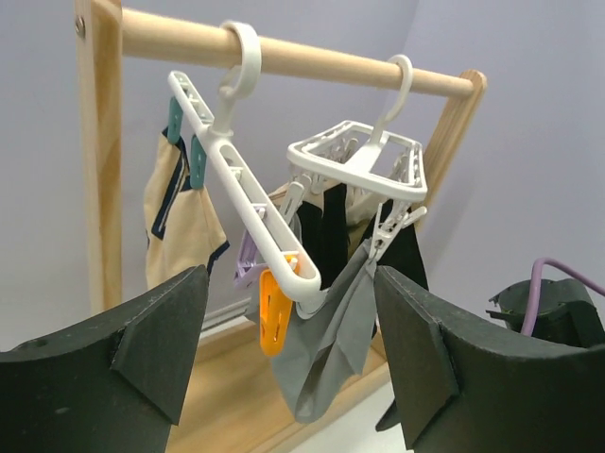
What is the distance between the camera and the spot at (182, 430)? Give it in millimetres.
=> about 570 mm
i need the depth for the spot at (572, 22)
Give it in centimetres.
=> about 61.9 cm
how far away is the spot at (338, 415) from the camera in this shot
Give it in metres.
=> about 0.656 m
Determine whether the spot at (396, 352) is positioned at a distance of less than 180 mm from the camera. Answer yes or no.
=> yes
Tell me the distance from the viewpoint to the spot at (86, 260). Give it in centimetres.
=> about 55.7 cm
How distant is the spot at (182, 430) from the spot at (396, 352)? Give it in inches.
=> about 22.4 in
